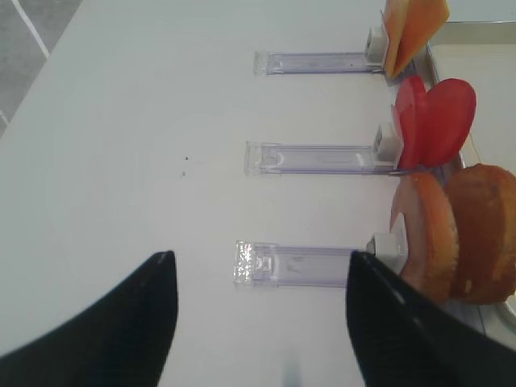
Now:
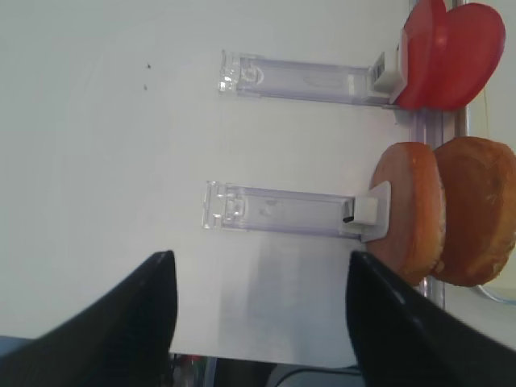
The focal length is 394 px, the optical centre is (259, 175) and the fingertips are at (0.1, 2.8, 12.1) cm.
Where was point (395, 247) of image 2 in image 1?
[416, 269]
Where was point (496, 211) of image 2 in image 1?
[501, 212]
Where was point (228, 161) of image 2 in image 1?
[255, 225]
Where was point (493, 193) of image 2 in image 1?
[494, 198]
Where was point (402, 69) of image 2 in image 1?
[397, 133]
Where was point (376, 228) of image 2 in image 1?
[398, 261]
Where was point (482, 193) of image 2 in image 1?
[485, 203]
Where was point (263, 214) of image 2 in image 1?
[291, 270]
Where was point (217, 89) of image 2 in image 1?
[243, 170]
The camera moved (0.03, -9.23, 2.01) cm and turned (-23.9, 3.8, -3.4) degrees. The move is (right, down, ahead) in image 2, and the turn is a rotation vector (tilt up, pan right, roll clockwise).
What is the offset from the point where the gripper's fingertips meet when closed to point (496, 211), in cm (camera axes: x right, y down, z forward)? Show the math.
Same point in image 1: (501, 212)
Lens distortion: small
With the camera's turn undone = (501, 212) rotated by (23.9, -3.8, 3.4) degrees = (478, 59)
Shift in y = 59 - 211 = -152 px
Pixels from centre = 59 - 175 = -116 px
Depth = (focal length × move down - pixels from centre × move ahead) / shift = (394 × (-9.23) - (-116) × 2.01) / (-152) = (-3636.62 - (-233.16)) / (-152) = -3403.46 / (-152) = 22.4 cm
Right of the camera ≈ 13.3 cm
Down from the camera ≈ 2.0 cm
From the fingertips = (right, down, depth) - fingertips = (13.3, 2.0, 22.4) - (0.1, 2.8, 12.1) = (13.2, -0.8, 10.3) cm
Between the fingers? no
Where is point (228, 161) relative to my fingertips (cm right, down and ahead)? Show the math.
Same point in image 1: (255, 225)
Lens distortion: small
With the camera's turn undone = (255, 225) rotated by (23.9, -3.8, 3.4) degrees = (230, 56)
Shift in y = 56 - 161 = -105 px
Pixels from centre = 56 - 175 = -119 px
Depth = (focal length × move down - pixels from centre × move ahead) / shift = (394 × (-9.23) - (-119) × 2.01) / (-105) = (-3636.62 - (-239.19)) / (-105) = -3397.43 / (-105) = 32.4 cm
Right of the camera = (x - centre x) × depth / focal length = (228 - 259) × 32.4 / 394 = -2.5 cm
Down from the camera = (y - centre y) × depth / focal length = (161 - 175) × 32.4 / 394 = -1.2 cm
From the fingertips = (right, down, depth) - fingertips = (-2.5, -1.2, 32.4) - (0.1, 2.8, 12.1) = (-2.6, -4.0, 20.3) cm
Between the fingers? no
